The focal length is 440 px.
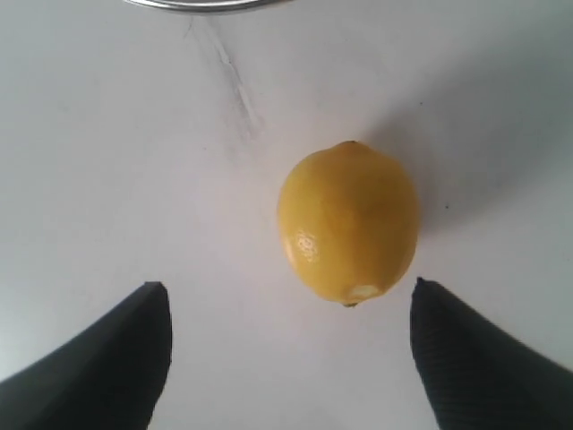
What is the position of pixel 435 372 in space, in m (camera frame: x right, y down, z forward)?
(0.035, 0.041, 0.103)

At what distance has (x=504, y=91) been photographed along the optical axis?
0.620ft

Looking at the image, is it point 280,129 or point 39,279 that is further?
point 39,279

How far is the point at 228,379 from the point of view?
0.236 m

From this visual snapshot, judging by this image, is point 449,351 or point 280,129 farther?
point 280,129

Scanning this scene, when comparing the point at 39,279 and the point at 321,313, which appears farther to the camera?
the point at 39,279

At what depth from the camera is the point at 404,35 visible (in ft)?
0.639

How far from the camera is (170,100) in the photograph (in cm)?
22.3

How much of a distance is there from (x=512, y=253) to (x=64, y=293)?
0.769 ft

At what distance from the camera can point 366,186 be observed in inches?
6.16

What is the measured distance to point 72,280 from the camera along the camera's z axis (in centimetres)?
25.0

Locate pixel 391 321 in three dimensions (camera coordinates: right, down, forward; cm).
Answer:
(5.1, 6.1, 21.3)

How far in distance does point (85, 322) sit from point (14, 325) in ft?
0.156

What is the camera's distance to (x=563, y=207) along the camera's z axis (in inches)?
7.48

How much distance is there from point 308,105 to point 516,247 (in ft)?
0.370

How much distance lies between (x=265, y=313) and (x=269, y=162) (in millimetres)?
78

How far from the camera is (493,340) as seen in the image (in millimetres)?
86
